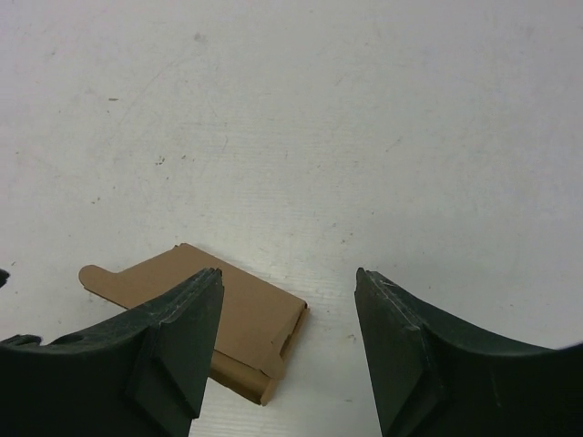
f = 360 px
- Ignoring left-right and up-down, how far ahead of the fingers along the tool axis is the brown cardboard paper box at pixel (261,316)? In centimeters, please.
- Roughly 4.2cm.
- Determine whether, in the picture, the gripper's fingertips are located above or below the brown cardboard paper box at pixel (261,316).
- Above.
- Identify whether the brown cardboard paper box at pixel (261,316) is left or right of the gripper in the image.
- Left.
